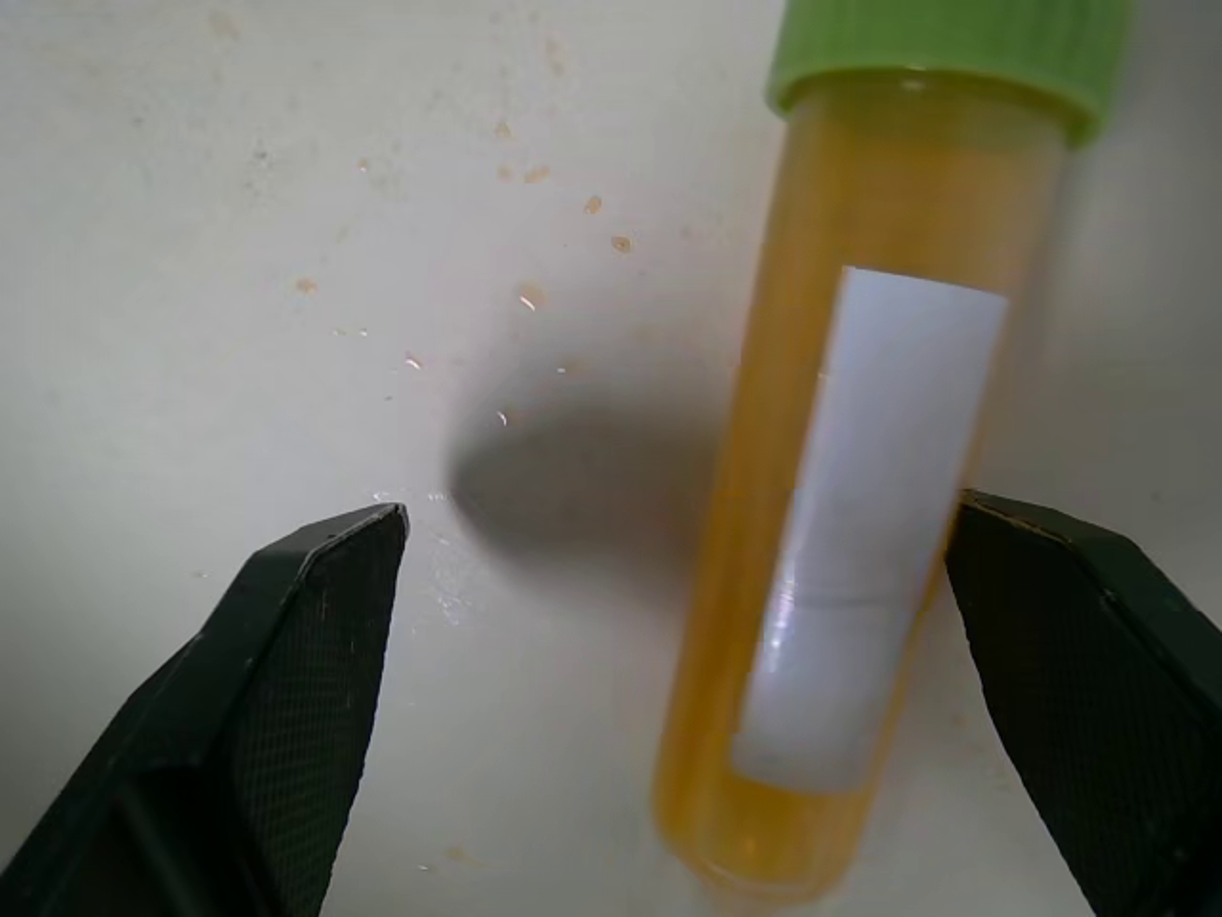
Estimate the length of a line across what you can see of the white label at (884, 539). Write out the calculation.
True span ≈ 1.7 cm
Edge pixels: (790, 517), (937, 552)
Apparent span = √((937 − 790)² + (552 − 517)²) = 151 px
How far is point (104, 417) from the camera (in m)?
0.12
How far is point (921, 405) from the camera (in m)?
0.08
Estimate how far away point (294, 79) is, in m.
0.11
